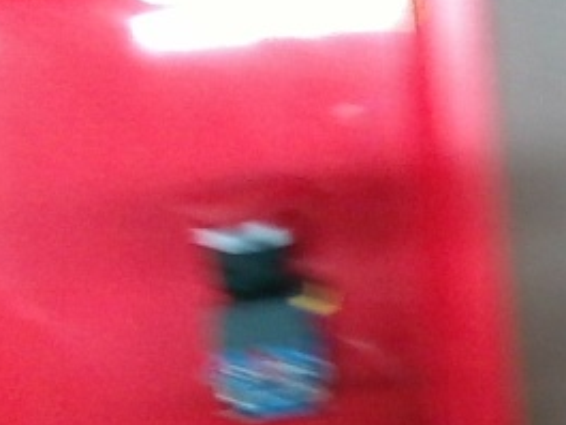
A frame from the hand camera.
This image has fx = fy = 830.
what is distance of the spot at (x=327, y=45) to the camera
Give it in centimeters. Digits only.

28.0

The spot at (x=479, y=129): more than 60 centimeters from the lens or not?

no

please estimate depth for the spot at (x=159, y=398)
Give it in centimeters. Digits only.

30.7

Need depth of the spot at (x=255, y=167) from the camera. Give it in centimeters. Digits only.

29.0

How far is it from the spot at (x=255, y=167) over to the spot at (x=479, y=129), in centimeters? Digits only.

7.8

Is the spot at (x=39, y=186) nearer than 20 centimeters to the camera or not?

no

